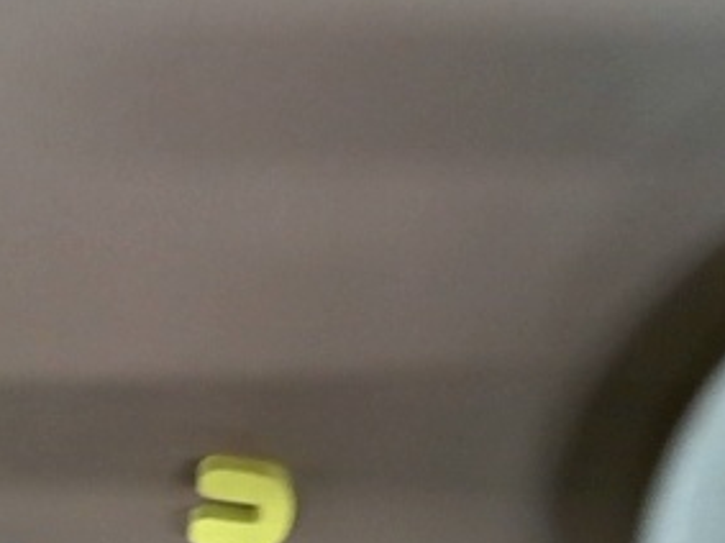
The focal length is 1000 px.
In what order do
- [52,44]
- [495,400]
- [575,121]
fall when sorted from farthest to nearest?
1. [495,400]
2. [575,121]
3. [52,44]

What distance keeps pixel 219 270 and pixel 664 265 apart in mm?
107

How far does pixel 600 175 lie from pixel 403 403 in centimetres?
7.3

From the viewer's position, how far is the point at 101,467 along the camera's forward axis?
0.246 m

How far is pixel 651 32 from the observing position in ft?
0.751

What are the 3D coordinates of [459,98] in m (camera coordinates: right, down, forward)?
(0.022, -0.039, 0.228)

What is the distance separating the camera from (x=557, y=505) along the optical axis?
10.49 inches

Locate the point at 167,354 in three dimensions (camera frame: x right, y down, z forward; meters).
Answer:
(-0.047, 0.020, 0.238)

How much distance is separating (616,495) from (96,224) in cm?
15.0

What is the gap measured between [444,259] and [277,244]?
40 millimetres

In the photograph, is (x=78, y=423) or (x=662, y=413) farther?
(x=662, y=413)

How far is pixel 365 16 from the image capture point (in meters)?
0.219

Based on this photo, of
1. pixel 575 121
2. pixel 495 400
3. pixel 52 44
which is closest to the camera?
pixel 52 44

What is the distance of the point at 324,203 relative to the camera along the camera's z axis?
231mm

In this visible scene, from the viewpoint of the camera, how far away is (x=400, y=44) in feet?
0.728

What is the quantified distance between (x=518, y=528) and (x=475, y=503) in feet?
0.047

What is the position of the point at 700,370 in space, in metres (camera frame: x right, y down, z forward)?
(0.083, 0.024, 0.258)

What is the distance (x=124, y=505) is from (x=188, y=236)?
0.074 meters

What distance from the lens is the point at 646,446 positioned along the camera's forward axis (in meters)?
0.264

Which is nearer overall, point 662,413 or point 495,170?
point 495,170

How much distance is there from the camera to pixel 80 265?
22.8 cm

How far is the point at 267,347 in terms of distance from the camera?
0.241 meters
